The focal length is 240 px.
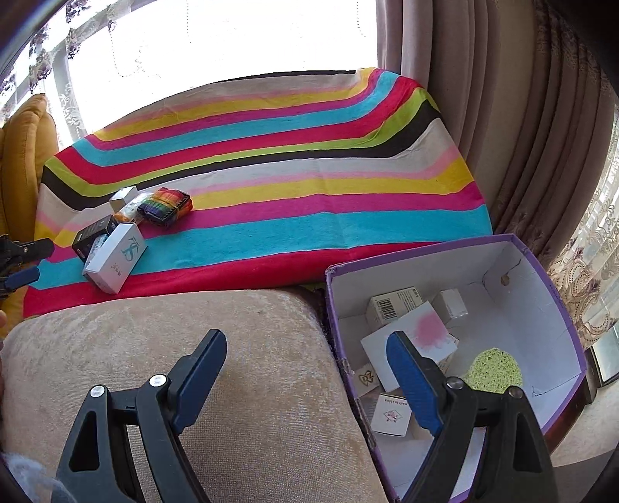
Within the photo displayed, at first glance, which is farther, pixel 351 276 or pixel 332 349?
pixel 351 276

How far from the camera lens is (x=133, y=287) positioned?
0.737ft

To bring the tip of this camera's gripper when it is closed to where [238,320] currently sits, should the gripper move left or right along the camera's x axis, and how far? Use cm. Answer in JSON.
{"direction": "left", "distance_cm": 4.6}

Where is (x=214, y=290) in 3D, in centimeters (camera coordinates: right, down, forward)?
(-8.9, 2.2, 22.3)

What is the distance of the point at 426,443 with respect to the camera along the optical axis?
0.195 m

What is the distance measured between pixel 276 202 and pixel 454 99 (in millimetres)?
439

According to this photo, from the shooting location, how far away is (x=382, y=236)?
0.849 feet

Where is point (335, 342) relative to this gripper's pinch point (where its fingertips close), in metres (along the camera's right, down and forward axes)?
(0.024, 0.025, 0.061)

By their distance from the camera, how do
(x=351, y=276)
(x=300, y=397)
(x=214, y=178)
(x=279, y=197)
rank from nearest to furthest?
(x=300, y=397)
(x=351, y=276)
(x=279, y=197)
(x=214, y=178)

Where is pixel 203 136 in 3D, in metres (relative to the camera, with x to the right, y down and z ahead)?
(-0.250, -0.327, 0.488)

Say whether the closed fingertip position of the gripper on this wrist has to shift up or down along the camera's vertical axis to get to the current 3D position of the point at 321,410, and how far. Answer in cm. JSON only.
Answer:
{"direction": "down", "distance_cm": 4.2}

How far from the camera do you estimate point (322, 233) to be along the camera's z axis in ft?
0.868

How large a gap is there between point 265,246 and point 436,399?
0.225m

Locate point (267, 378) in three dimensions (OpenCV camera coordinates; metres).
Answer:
(-0.021, 0.060, 0.120)

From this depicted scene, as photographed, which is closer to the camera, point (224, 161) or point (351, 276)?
point (351, 276)

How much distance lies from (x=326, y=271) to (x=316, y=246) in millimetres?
38

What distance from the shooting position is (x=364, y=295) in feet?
0.904

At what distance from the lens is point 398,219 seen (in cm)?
28.1

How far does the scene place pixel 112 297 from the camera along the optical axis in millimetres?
215

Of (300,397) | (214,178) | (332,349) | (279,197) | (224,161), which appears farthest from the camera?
(224,161)

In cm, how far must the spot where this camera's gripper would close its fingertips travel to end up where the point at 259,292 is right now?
9.5

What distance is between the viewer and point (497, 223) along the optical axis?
2.403 ft

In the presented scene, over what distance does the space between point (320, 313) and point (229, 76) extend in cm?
69.0

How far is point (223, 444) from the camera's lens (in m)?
0.082

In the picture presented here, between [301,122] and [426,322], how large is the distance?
501mm

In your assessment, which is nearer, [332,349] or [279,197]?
[332,349]

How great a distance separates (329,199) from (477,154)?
1.764ft
